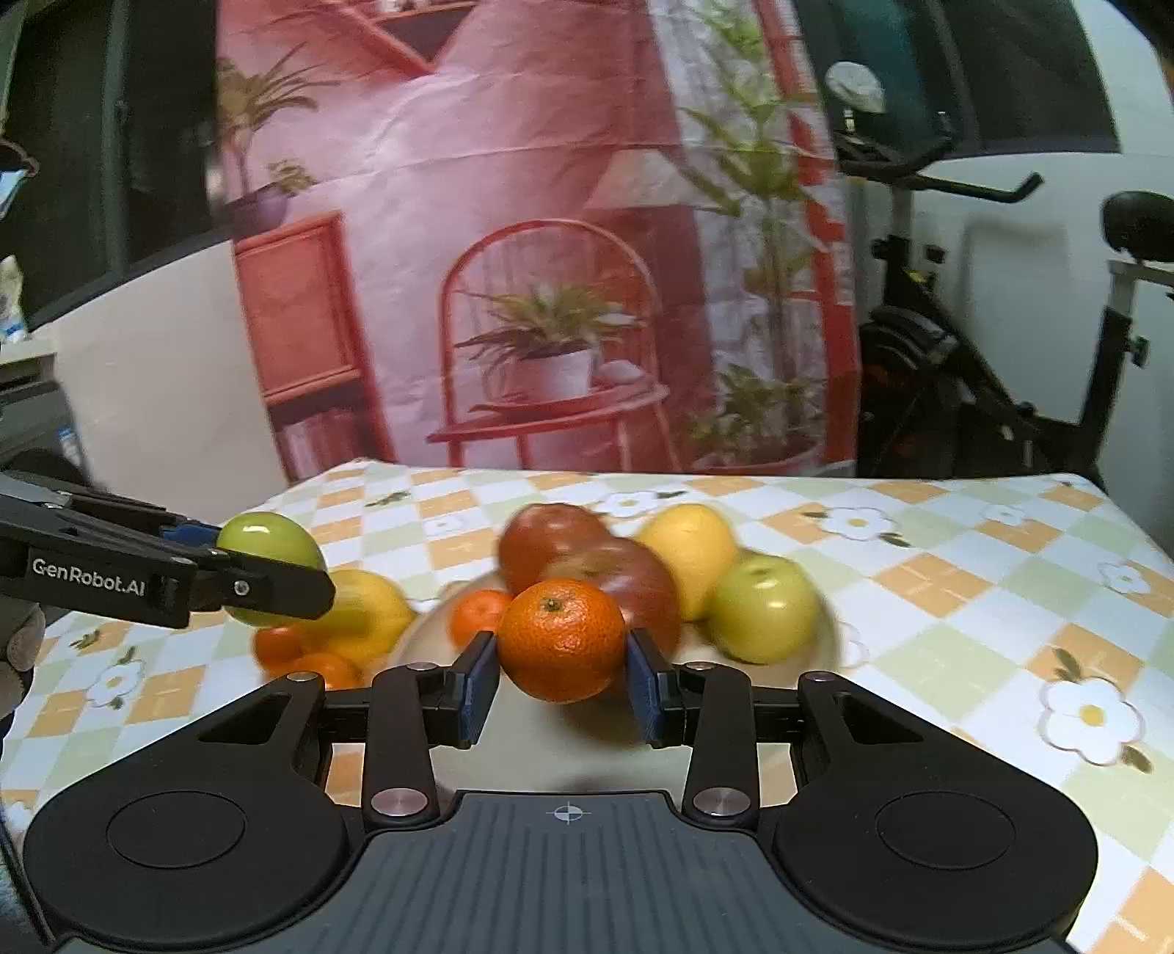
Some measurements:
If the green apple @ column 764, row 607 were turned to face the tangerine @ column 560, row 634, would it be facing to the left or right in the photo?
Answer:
left
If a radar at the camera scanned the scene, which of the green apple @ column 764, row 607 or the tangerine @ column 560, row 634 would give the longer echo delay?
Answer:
the green apple
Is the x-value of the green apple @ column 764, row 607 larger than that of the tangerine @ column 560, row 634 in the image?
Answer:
yes
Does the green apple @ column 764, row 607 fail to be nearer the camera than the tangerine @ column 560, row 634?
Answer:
yes
